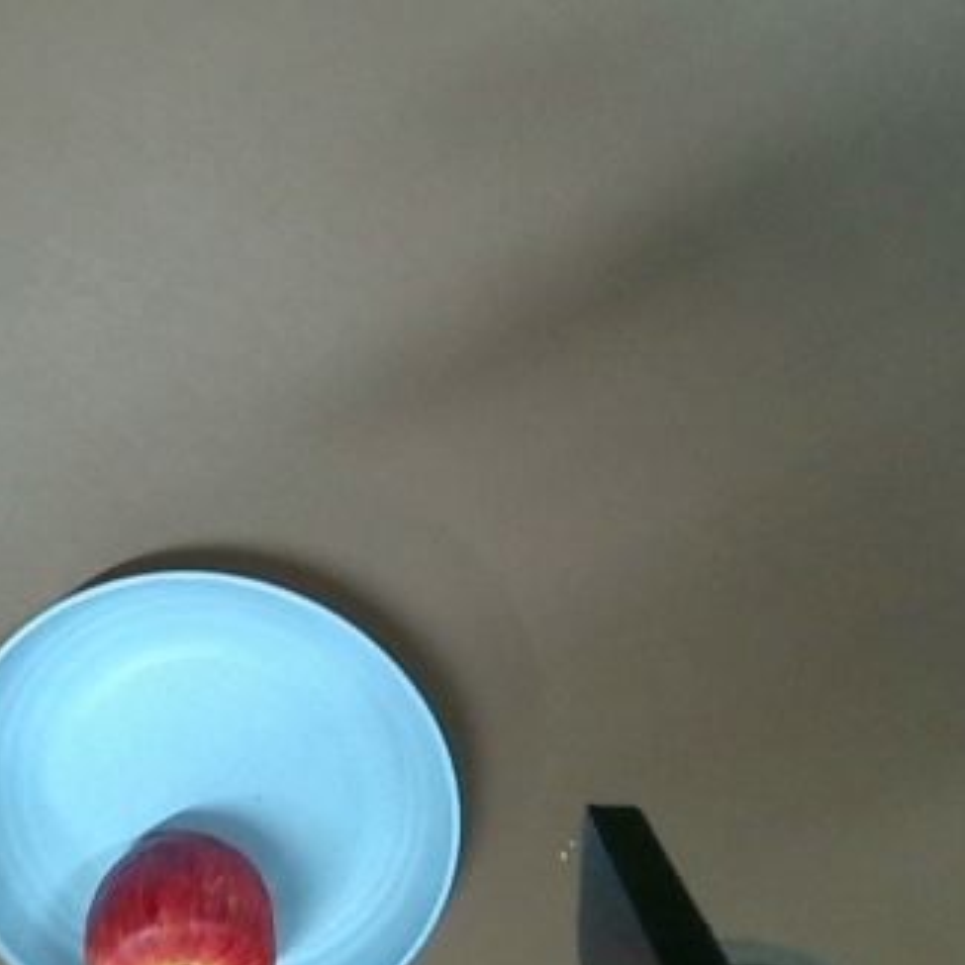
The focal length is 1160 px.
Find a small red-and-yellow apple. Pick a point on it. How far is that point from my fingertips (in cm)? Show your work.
Where the fingertips would meet: at (246, 872), depth ≈ 16.4 cm
Small red-and-yellow apple: at (179, 927), depth ≈ 40.7 cm
Ahead = object depth − fingertip depth = 40.7 − 16.4 = 24.3 cm
Right of the fingertips ≈ -3.9 cm
Down from the fingertips ≈ 11.2 cm
Straight-line distance = √(ahead² + right² + down²) = √(24.3² + (-3.9)² + 11.2²) = 27.0 cm
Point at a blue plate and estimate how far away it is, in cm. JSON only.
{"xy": [167, 699], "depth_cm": 44.7}
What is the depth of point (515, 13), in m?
0.397
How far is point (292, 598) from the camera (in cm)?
41.6
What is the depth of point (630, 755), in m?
0.447
